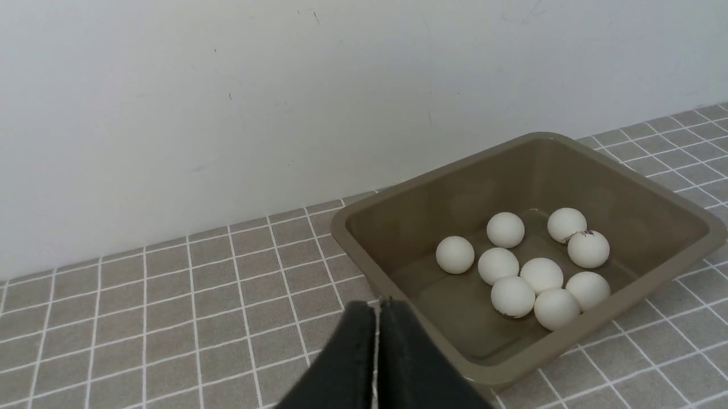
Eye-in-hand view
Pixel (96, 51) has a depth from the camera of 17.6 inches.
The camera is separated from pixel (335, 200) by 25.7 inches.
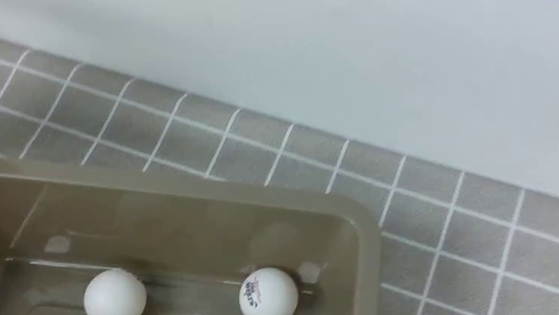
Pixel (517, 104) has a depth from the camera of 17.6 inches.
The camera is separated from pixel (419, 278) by 19.9 inches.
